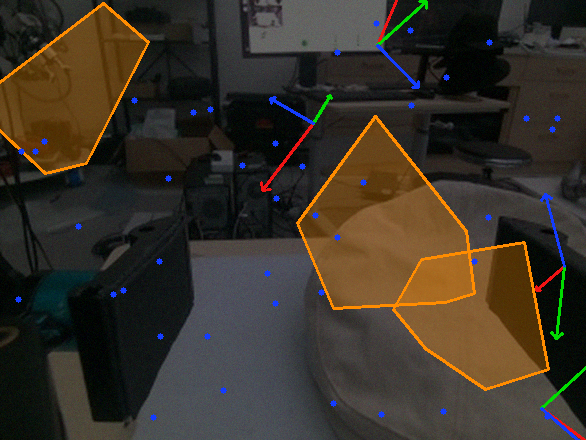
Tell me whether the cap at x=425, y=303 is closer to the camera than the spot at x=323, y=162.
Yes
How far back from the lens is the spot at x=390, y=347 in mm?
232
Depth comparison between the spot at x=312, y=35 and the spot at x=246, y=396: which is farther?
spot at x=312, y=35
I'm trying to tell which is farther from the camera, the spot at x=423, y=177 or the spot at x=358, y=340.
spot at x=423, y=177
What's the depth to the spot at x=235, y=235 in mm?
1622
